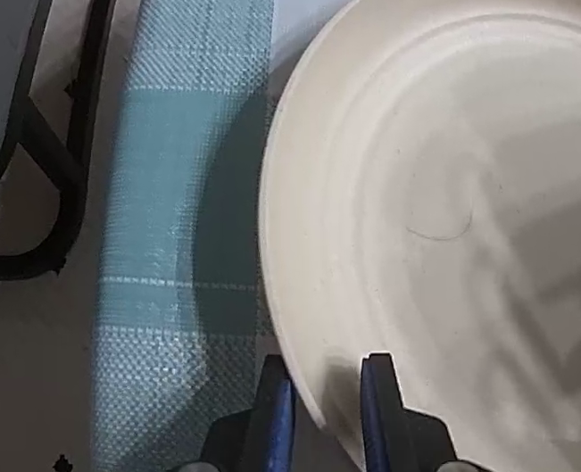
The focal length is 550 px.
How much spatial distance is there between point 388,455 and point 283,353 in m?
0.04

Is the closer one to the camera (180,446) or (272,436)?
(272,436)

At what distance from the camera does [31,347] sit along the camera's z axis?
0.55 meters

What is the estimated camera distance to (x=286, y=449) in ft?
0.33

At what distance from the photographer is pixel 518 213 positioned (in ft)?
0.49

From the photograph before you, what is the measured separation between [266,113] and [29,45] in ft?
1.23

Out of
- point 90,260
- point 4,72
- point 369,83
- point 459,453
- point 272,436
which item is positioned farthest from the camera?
point 90,260

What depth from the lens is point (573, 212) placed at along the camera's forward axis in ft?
0.50

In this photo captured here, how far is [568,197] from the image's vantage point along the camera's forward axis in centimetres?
15.3

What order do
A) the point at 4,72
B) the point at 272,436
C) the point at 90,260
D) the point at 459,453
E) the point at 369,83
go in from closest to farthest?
the point at 272,436 < the point at 459,453 < the point at 369,83 < the point at 4,72 < the point at 90,260

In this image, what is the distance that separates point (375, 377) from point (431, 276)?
45mm

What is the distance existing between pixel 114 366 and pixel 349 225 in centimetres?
7.2

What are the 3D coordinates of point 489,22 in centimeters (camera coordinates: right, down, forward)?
(6.4, -7.0, 16.1)

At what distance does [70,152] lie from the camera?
1.995 feet

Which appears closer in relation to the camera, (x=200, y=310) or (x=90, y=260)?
(x=200, y=310)

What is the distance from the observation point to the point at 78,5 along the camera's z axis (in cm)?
68.1

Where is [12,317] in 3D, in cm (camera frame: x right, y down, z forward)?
(-31.5, 9.1, 56.1)

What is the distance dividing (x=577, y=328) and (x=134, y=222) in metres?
0.13

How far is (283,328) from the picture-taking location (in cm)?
11.5

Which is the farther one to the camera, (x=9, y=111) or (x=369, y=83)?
(x=9, y=111)

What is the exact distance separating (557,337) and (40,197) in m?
0.60

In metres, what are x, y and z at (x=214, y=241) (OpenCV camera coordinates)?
(-0.021, 0.001, 0.148)

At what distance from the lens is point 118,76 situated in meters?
0.66
